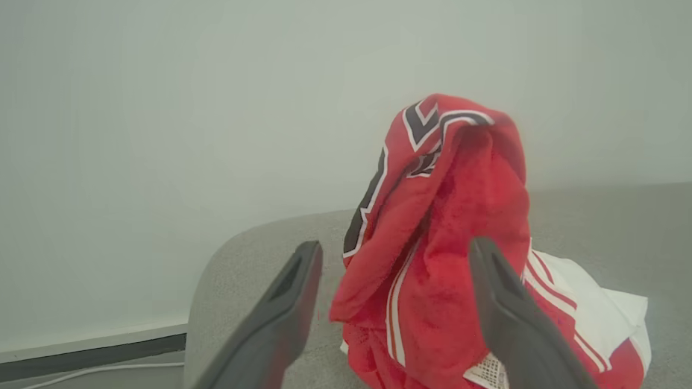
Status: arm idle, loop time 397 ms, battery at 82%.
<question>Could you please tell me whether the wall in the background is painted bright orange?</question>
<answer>No, it's a pale grey-green.</answer>
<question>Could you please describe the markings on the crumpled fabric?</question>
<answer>Black and white stripes and bands.</answer>
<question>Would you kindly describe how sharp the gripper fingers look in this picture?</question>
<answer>They look blurry and out of focus.</answer>
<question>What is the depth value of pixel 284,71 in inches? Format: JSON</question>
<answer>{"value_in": 20.3}</answer>
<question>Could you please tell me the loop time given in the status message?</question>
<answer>397 ms</answer>
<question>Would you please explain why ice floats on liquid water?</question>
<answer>Ice floats because it is less dense than liquid water.</answer>
